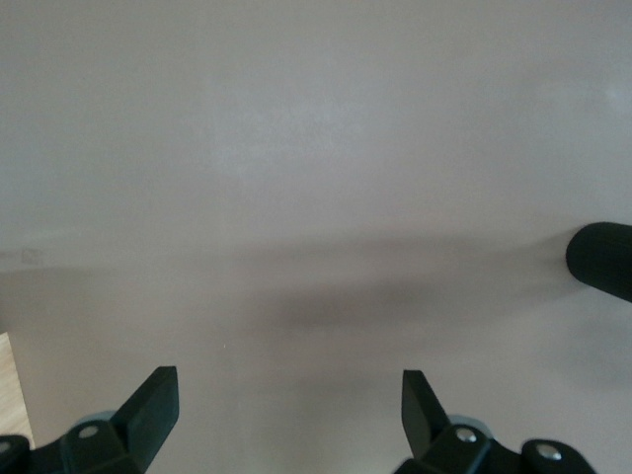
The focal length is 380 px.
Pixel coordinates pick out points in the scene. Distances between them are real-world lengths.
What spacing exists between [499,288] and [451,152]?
213 mm

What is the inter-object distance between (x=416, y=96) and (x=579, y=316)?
410 mm

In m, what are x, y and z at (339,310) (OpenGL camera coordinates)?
(0.030, -0.106, -0.565)

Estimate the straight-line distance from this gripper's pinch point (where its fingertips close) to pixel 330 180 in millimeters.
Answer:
397

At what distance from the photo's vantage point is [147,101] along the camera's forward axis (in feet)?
1.687

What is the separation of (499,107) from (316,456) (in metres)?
0.590

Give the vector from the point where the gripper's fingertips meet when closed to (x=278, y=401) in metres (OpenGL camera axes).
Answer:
(-0.050, -0.191, -0.423)

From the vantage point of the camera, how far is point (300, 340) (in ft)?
1.874

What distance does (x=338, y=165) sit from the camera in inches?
20.91

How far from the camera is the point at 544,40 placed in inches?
19.99

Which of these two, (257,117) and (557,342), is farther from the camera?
(557,342)

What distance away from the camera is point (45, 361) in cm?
57.2

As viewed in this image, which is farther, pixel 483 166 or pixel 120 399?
pixel 120 399

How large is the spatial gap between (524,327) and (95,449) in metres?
0.606

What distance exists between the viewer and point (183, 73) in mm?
509

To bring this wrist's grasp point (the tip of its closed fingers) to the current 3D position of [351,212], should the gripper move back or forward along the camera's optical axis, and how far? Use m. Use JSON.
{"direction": "forward", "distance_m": 0.378}

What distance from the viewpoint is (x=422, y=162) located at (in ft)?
1.745

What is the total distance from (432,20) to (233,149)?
1.037 ft

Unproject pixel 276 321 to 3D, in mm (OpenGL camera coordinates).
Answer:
(-63, -123, -566)

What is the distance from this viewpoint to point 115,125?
51.9cm

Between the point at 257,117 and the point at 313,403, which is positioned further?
the point at 313,403

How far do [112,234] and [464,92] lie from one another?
531 millimetres

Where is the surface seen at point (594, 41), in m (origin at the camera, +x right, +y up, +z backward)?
(0.371, 0.264, -0.509)

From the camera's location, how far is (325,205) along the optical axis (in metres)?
0.540

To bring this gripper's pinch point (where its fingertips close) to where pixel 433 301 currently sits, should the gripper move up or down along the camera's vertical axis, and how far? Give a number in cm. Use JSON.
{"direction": "down", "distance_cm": 3.4}
